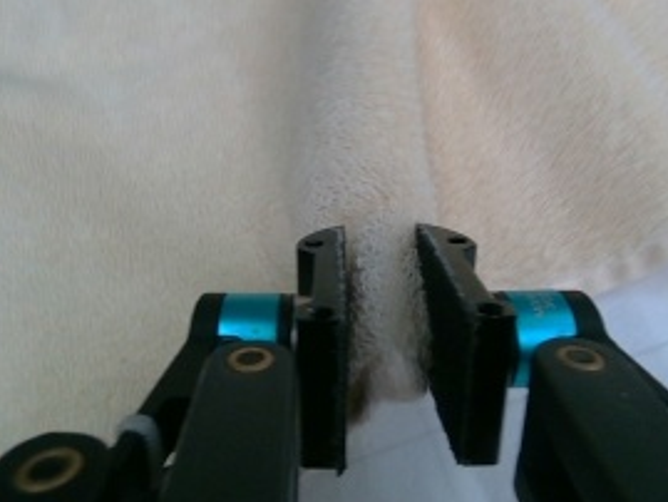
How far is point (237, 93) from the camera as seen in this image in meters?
0.154

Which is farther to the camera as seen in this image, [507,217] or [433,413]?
[507,217]

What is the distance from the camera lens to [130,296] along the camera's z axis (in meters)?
0.114

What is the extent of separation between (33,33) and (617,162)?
0.178m

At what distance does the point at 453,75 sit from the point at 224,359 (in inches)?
4.88

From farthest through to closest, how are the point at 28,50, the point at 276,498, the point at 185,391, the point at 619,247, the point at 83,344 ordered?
the point at 28,50 > the point at 619,247 > the point at 83,344 > the point at 185,391 > the point at 276,498

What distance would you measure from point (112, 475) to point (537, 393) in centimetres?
5.0

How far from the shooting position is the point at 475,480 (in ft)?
0.376

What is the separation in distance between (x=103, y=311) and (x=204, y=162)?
0.151 ft

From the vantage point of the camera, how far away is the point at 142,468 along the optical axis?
0.197 ft

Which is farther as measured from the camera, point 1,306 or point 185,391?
point 1,306

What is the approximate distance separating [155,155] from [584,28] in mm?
135

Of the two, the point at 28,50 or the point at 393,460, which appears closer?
the point at 393,460

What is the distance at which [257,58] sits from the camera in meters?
0.161

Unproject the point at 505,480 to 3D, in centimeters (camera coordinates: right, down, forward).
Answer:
(3.6, 4.9, 11.5)

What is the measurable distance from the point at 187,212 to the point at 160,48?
6.7 centimetres

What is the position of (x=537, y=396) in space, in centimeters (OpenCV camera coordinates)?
(2.5, 1.8, 6.7)

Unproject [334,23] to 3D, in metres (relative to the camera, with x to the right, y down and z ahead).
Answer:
(0.000, -0.060, 0.142)

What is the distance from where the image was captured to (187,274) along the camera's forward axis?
118 millimetres

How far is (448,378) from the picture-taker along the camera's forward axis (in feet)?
0.278

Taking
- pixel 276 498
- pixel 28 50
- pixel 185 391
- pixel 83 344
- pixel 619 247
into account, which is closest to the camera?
pixel 276 498

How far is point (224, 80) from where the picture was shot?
0.157m

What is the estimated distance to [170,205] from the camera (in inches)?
5.07
